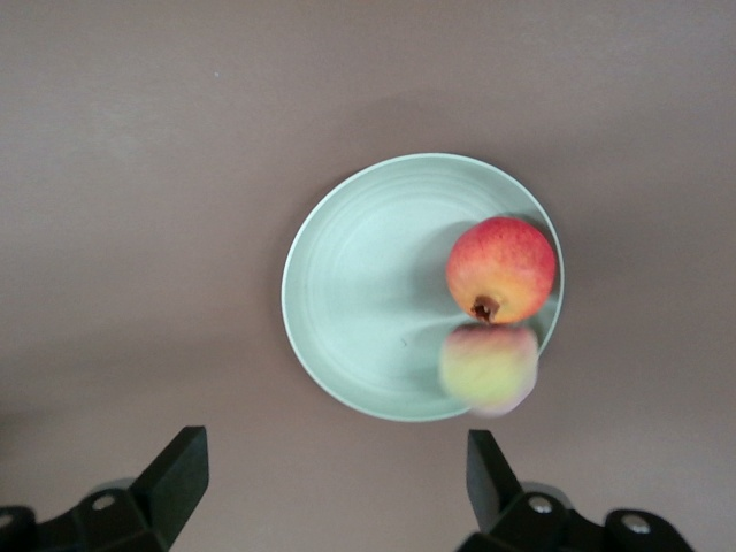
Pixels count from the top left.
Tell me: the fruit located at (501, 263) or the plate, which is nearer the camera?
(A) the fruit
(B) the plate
(A) the fruit
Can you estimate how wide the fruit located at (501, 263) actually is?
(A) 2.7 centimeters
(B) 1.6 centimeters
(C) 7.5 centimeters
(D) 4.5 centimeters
(C) 7.5 centimeters
